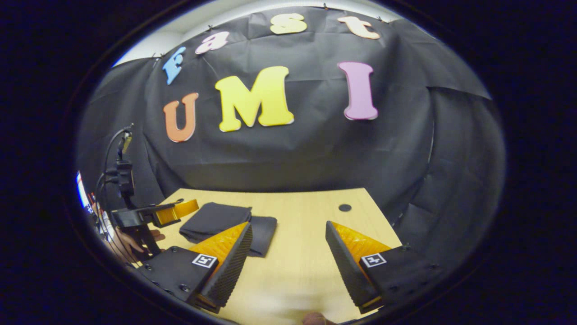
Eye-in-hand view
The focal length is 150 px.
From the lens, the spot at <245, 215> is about 19.5 inches away.
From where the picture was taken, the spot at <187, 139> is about 26.3 inches away.
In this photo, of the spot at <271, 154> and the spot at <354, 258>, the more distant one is the spot at <271, 154>.
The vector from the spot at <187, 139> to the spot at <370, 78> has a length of 39.8 inches.
